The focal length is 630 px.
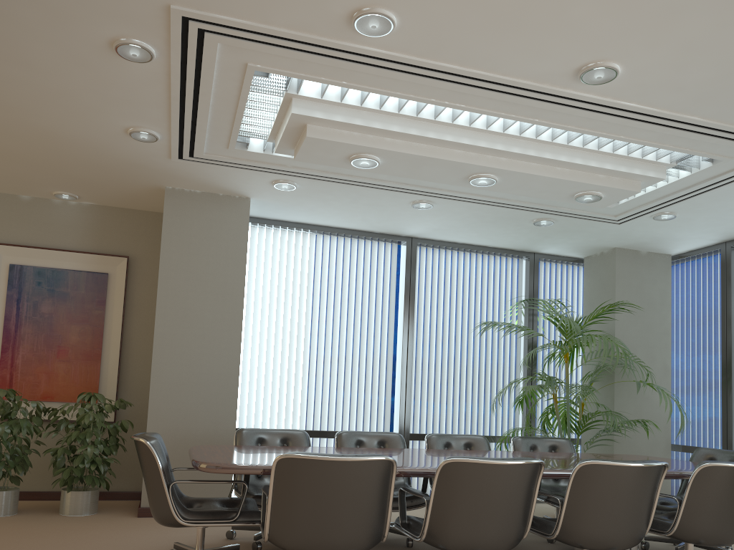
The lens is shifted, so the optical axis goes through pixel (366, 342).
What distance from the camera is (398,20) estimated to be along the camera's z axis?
317 centimetres

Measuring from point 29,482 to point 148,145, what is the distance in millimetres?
3586

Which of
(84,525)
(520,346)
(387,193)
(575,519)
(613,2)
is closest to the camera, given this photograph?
(613,2)

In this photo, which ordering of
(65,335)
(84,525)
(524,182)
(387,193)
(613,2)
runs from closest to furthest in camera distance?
(613,2) < (524,182) < (84,525) < (387,193) < (65,335)

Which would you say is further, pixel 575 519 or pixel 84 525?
pixel 84 525

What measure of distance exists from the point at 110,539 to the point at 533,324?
5.23 meters

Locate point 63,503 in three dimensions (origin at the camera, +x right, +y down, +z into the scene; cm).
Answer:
(-269, 143, 560)

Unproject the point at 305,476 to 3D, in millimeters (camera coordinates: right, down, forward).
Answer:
(-306, 671, 3155)

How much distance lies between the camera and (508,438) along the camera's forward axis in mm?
7306

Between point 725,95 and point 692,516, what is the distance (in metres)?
2.57

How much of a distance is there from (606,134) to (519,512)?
104 inches

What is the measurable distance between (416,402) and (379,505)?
159 inches

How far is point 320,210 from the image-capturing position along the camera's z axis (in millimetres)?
6446

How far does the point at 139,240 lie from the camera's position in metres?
6.71

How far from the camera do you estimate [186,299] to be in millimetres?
5898

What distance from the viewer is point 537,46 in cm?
335

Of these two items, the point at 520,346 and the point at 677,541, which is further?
the point at 520,346

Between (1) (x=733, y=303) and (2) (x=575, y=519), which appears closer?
(2) (x=575, y=519)

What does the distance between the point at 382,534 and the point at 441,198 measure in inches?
136

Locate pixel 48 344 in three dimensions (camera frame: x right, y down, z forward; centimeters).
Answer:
(-319, 3, 634)

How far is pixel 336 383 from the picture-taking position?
23.3 ft

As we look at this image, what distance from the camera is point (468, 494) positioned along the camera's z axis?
133 inches

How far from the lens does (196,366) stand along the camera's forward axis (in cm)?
588
